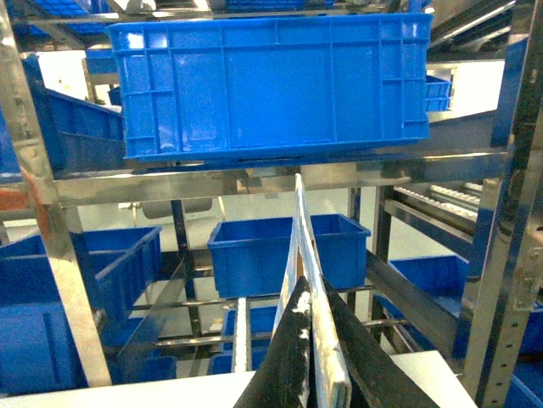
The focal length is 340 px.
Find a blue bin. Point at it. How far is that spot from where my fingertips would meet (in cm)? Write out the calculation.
Where the fingertips would meet: pixel (309, 289), depth ≈ 10.0 cm
Blue bin: pixel (289, 87), depth ≈ 42.6 cm
Forward = object depth - fingertip depth = 42.6 - 10.0 = 32.6 cm
Right of the fingertips ≈ 0.3 cm
Down from the fingertips ≈ -17.8 cm
Straight-line distance = √(forward² + right² + down²) = √(32.6² + 0.3² + (-17.8)²) = 37.1 cm
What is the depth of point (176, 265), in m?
1.240
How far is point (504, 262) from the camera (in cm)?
55.6
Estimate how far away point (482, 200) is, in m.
0.544
